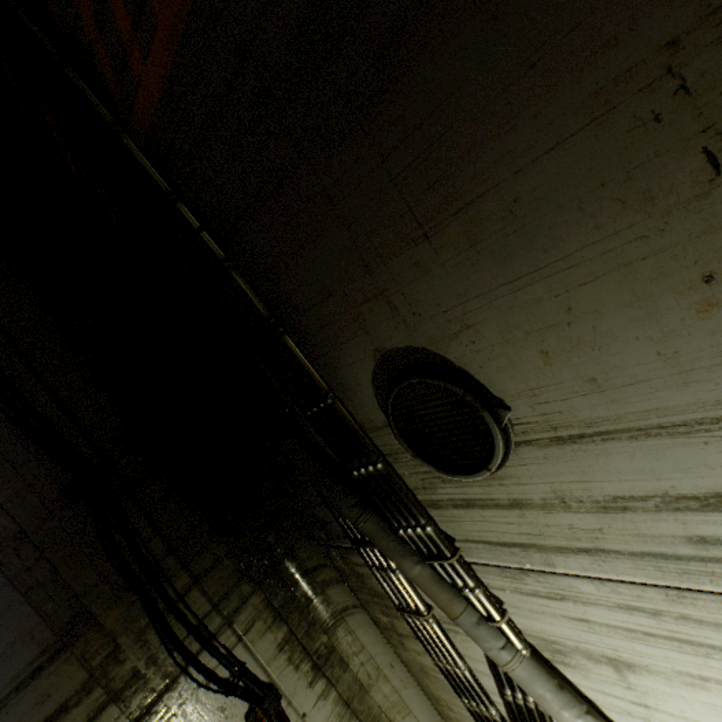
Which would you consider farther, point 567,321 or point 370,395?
point 370,395

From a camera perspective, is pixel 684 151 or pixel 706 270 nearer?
pixel 684 151

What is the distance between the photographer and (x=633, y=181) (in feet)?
5.27

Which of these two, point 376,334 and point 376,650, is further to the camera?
point 376,650

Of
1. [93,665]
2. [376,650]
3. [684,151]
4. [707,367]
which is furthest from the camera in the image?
[376,650]

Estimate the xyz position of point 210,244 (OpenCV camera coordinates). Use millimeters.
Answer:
(-1077, -826, 3090)

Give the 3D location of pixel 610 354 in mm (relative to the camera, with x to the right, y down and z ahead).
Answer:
(1074, -27, 1955)

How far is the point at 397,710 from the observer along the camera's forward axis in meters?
5.47

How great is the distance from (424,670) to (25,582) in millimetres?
4206

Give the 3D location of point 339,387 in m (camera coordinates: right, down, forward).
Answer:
(-0.17, 0.20, 3.23)

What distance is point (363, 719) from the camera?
520cm

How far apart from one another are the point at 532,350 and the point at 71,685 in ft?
15.2

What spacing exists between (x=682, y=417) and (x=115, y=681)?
4.88 m

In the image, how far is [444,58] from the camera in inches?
69.2

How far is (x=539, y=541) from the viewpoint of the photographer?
9.19ft

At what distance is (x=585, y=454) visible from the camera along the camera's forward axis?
7.48 ft

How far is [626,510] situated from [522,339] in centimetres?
106

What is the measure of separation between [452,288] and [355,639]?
16.1ft

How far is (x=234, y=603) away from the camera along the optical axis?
4.64 m

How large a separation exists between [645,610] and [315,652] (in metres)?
3.86

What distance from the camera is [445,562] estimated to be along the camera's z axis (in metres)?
3.27

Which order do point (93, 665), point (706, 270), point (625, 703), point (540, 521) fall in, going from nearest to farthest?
point (706, 270)
point (540, 521)
point (625, 703)
point (93, 665)

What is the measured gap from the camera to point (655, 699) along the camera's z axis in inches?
114
